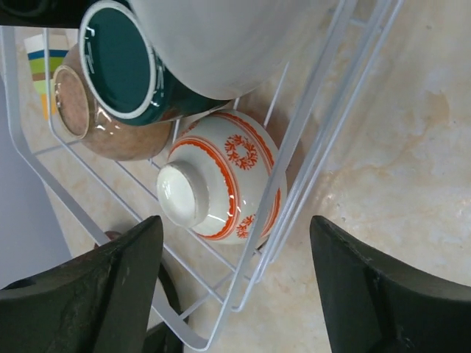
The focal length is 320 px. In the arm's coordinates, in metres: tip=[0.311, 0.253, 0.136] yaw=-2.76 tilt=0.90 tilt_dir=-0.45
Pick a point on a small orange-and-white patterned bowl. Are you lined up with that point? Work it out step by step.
Small orange-and-white patterned bowl: at (215, 172)
Spot straight below the gripper: (343, 175)
Error right in the image ≈ -0.061 m
Error up in the image ≈ 0.006 m
Image right, in the arm's axes = (cos(yaw), sin(yaw)) = (cos(-2.76), sin(-2.76)) = (-0.928, -0.372)
Image up, in the arm's axes = (-sin(yaw), cos(yaw)) = (0.372, -0.928)
Move = error right · image right + error up · image up = -0.061 · (-0.928, -0.372) + 0.006 · (0.372, -0.928) = (0.059, 0.017) m
Target = tip + move = (0.311, 0.253) + (0.059, 0.017) = (0.370, 0.270) m
Distance to move = √(0.059² + 0.017²) = 0.061 m
Lined up (within 0.02 m)? 0.061 ≥ 0.02, so no
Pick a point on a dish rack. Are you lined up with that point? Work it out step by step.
Dish rack: at (189, 336)
Spot straight below the gripper: (343, 175)
Error right in the image ≈ -0.054 m
Error up in the image ≈ -0.101 m
Image right, in the arm's axes = (cos(yaw), sin(yaw)) = (cos(-2.76), sin(-2.76)) = (-0.928, -0.372)
Image up, in the arm's axes = (-sin(yaw), cos(yaw)) = (0.372, -0.928)
Move = error right · image right + error up · image up = -0.054 · (-0.928, -0.372) + (-0.101) · (0.372, -0.928) = (0.013, 0.114) m
Target = tip + move = (0.311, 0.253) + (0.013, 0.114) = (0.324, 0.367) m
Distance to move = √(0.013² + 0.114²) = 0.115 m
Lined up (within 0.02 m)? 0.115 ≥ 0.02, so no
